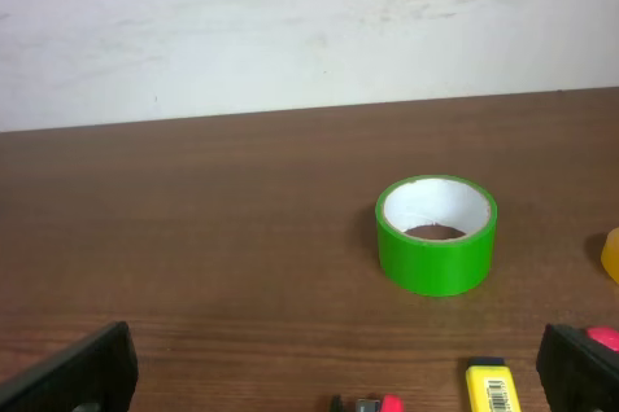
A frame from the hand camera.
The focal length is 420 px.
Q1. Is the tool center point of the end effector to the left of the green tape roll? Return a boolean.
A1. True

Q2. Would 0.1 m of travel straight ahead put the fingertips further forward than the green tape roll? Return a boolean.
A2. False

